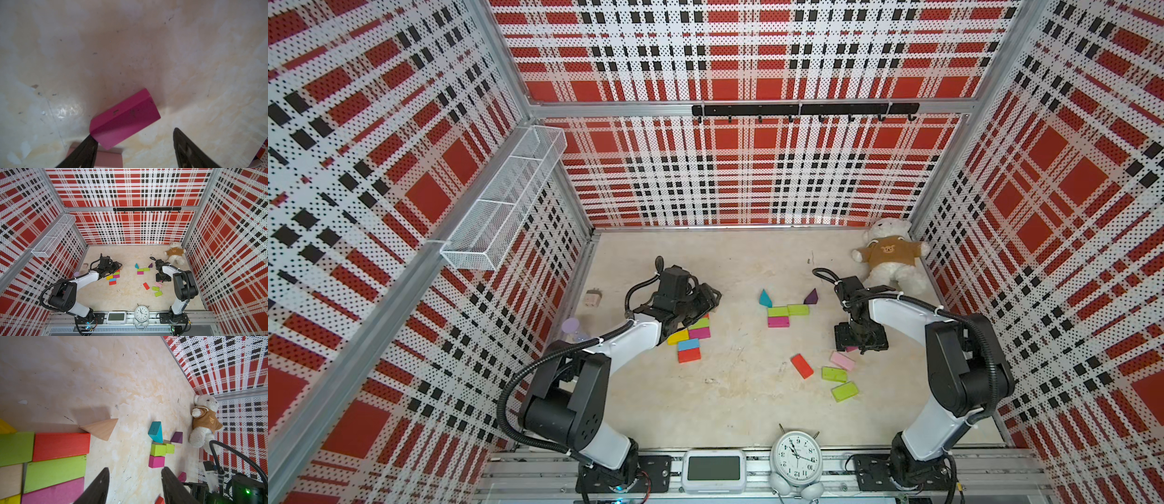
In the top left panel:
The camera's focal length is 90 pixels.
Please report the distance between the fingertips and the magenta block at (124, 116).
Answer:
0.028 meters
